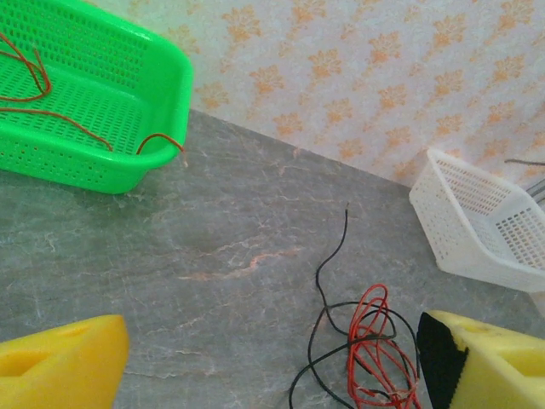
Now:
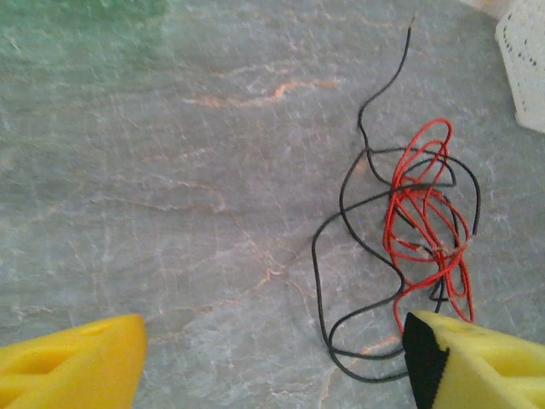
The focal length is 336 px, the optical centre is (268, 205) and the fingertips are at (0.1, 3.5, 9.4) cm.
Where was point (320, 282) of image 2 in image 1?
out of view
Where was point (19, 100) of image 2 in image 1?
[50, 291]
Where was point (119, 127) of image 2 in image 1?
[128, 306]
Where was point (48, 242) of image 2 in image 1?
out of view
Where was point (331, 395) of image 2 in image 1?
out of view
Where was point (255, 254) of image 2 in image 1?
out of view
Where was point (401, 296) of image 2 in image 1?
out of view
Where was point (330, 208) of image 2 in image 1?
[301, 361]
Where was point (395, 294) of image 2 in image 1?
out of view
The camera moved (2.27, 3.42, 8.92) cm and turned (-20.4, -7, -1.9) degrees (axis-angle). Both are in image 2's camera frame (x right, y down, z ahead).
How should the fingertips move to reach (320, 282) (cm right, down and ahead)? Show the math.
In image 1: out of view, so can't triangulate
Estimated depth: about 29.1 cm
Right of the camera = (x - centre x) * depth / focal length = (320 - 268) * 29.1 / 336 = 4.5 cm
Down from the camera = (y - centre y) * depth / focal length = (282 - 205) * 29.1 / 336 = 6.7 cm
From the fingertips = (right, down, depth) - fingertips = (4.5, 6.7, 29.1) - (0.1, 3.5, 9.4) = (4.4, 3.2, 19.7) cm
Between the fingers? no
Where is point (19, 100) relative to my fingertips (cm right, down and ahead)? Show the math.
In image 1: (50, 291)
Lens distortion: small
With the camera's turn undone = (50, 291) rotated by (20.4, 7, 1.9) degrees = (108, 162)
Parallax in x = 108 - 19 = 89 px
Pixels from centre = 108 - 268 = -160 px
Depth = (focal length * move right - pixels from centre * move ahead) / parallax = (336 * 2.27 - (-160) * 8.92) / 89 = (762.72 - (-1427.2)) / 89 = 2189.92 / 89 = 24.6 cm
Right of the camera: about -18.5 cm
Down from the camera: about -7.7 cm
From the fingertips = (right, down, depth) - fingertips = (-18.5, -7.7, 24.6) - (0.1, 3.5, 9.4) = (-18.6, -11.2, 15.2) cm
Between the fingers? no
